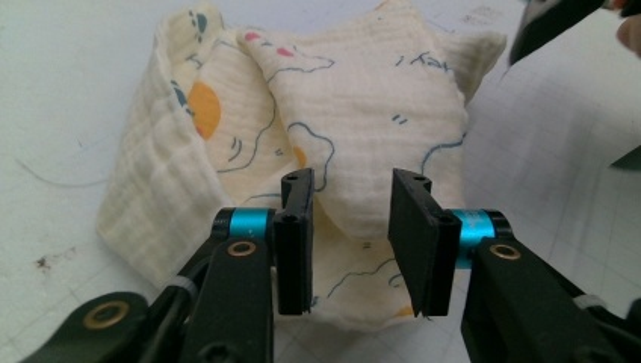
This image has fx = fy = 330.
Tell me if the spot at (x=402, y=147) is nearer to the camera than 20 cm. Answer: yep
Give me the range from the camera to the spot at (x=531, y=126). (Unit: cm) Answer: 21.0 cm
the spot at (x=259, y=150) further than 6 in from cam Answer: nope
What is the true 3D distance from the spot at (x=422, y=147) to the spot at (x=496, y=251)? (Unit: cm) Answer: 5.0 cm
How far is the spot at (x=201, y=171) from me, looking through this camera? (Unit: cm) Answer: 9.2 cm
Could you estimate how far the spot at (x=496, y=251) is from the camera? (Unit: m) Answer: 0.067 m
